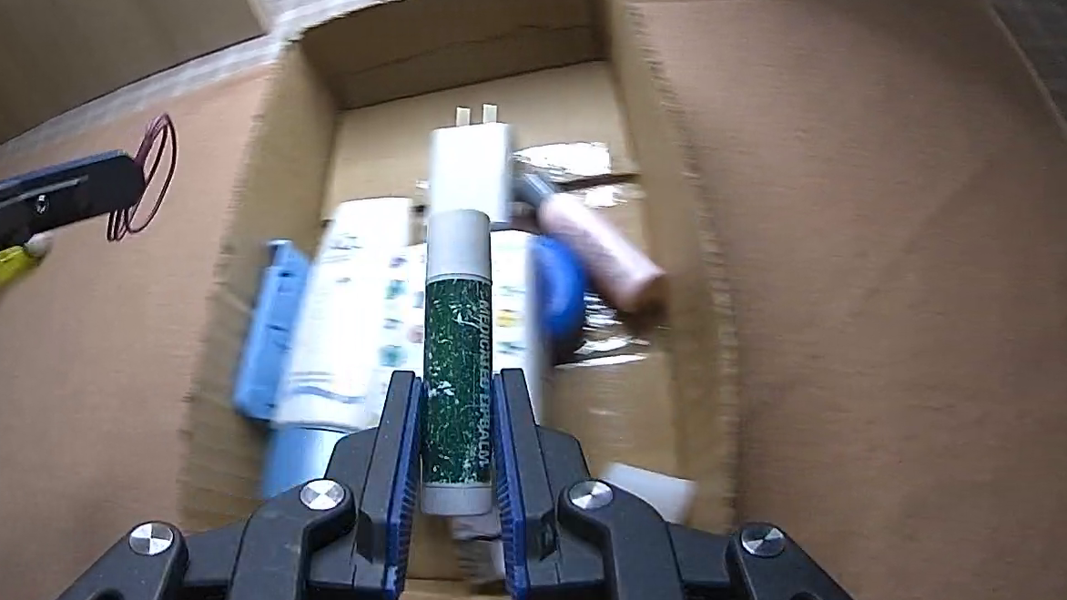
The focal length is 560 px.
What is the longest measurement of the green-and-white lip balm tube @ <460, 249>?
A. 4 centimetres
B. 2 centimetres
C. 7 centimetres
D. 1 centimetre
Answer:
C
What's the 3D distance the cardboard box @ <545, 44> to the green-and-white lip balm tube @ <460, 249>?
A. 6 centimetres
B. 19 centimetres
C. 11 centimetres
Answer:
B
What depth would a depth sensor at the camera report for the green-and-white lip balm tube @ <460, 249>?
A. 13 centimetres
B. 4 centimetres
C. 6 centimetres
D. 9 centimetres
Answer:
A
